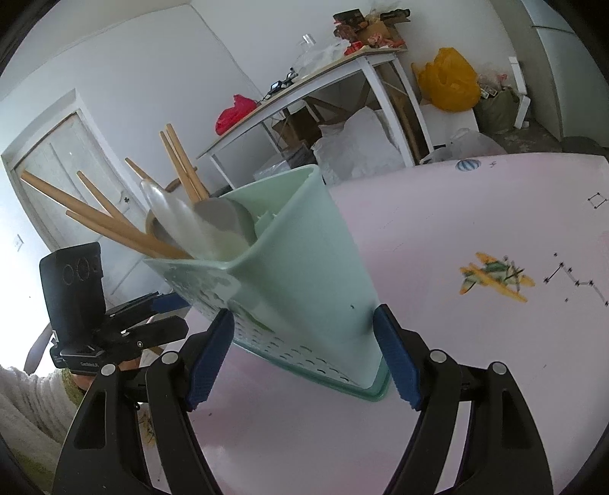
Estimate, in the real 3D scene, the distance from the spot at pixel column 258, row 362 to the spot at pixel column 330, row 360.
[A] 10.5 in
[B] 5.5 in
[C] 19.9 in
[B] 5.5 in
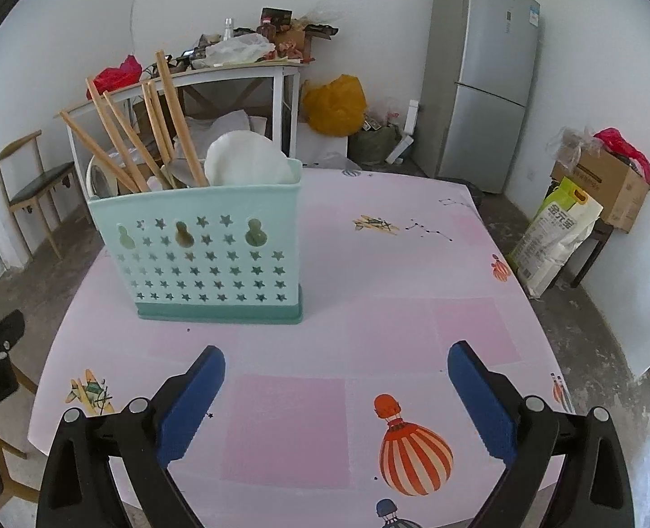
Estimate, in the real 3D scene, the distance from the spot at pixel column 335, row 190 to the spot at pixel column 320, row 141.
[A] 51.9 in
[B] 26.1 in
[A] 51.9 in
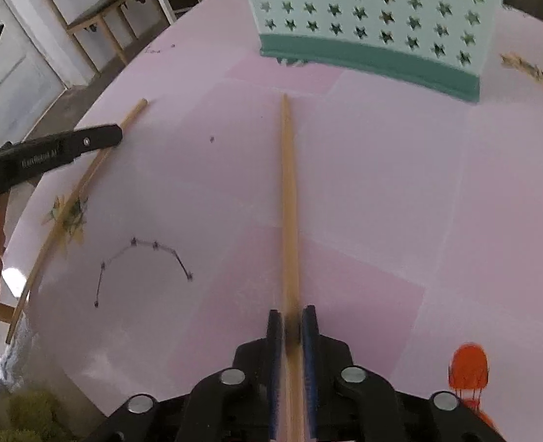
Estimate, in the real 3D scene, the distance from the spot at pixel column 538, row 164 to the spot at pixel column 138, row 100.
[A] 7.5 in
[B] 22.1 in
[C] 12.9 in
[C] 12.9 in
